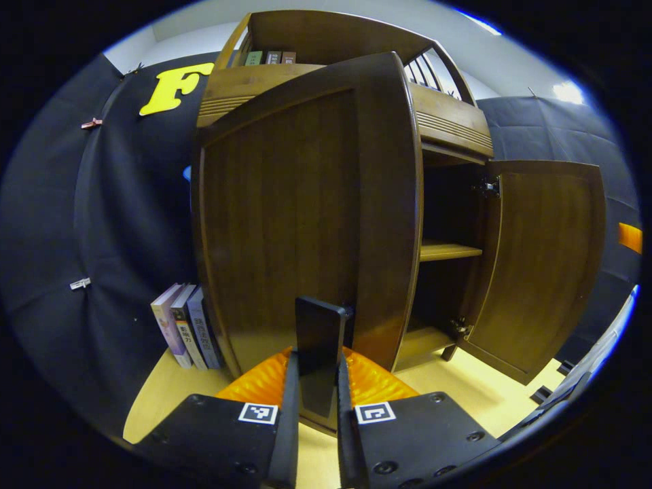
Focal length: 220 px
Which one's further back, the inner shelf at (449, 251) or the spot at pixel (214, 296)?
The inner shelf at (449, 251) is the farther one.
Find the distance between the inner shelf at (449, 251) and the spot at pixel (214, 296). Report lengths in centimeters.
Close to 44.0 centimeters.
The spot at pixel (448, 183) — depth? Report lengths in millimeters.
Looks like 487 millimeters.
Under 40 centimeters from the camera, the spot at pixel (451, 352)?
no
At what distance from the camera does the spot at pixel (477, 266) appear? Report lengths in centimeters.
Maybe 40.9 centimeters.
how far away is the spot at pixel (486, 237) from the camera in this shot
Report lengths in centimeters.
It's 37.7 centimeters away.
